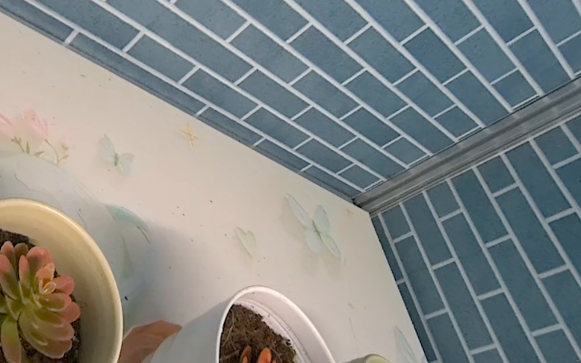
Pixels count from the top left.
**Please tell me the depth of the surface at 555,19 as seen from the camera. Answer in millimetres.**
728

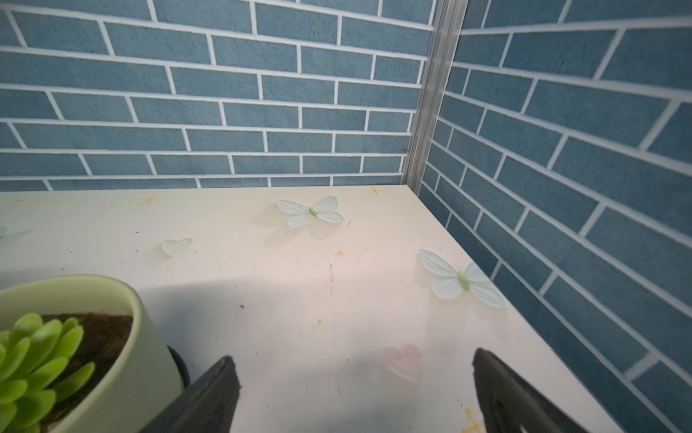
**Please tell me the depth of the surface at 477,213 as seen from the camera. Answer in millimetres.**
397

